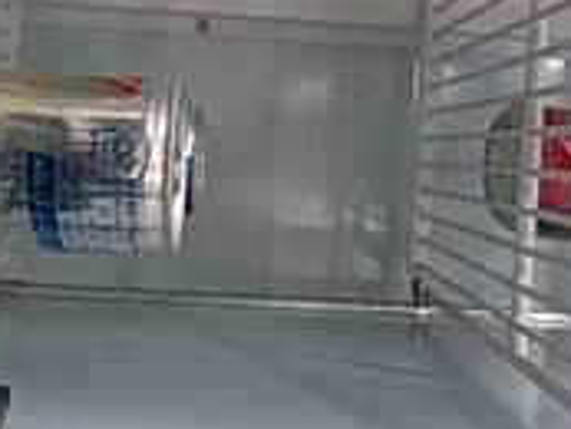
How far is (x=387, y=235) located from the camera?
1.621 ft

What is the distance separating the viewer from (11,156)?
7.42 inches

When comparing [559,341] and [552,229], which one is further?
[559,341]

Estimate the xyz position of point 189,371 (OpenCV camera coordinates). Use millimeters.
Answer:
(-43, 70, 324)

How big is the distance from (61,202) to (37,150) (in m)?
0.015

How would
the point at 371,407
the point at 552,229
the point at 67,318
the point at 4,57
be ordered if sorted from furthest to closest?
the point at 4,57 > the point at 67,318 > the point at 552,229 > the point at 371,407

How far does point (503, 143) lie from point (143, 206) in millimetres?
216

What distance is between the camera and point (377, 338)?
402mm

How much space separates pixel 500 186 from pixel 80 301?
26.2 cm

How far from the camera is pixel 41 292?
455mm

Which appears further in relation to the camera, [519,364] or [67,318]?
[67,318]

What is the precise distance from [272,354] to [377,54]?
8.92 inches

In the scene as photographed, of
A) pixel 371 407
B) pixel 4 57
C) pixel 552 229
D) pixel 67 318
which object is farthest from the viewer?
pixel 4 57

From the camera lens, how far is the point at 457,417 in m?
0.287

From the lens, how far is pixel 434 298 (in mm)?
456

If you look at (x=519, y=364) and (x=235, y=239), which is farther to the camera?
(x=235, y=239)

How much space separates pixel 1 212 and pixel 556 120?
245 millimetres

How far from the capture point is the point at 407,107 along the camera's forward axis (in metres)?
0.487

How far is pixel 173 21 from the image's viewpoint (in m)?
0.471

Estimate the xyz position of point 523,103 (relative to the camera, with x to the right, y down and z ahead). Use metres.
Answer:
(0.111, -0.052, 0.335)

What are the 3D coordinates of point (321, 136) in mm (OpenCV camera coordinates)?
(24, -53, 486)

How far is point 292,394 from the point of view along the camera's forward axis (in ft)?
0.990

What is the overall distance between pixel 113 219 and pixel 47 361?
0.158m
